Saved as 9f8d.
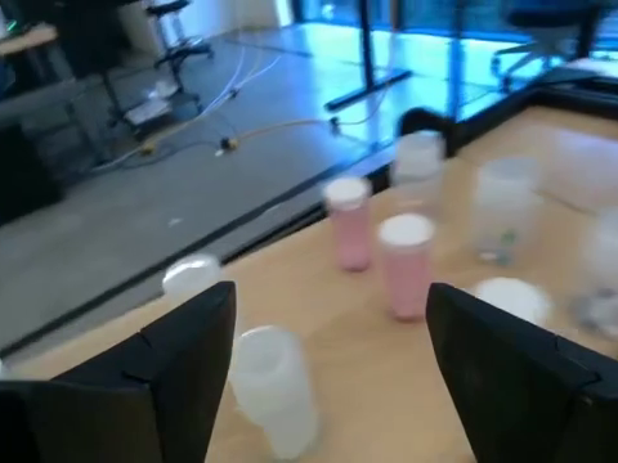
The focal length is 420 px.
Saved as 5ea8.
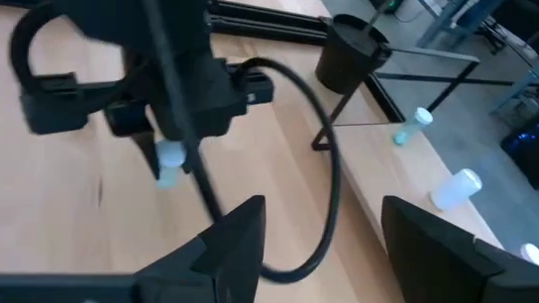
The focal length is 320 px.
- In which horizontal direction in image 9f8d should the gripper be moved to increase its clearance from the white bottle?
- left
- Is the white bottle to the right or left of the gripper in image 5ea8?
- right
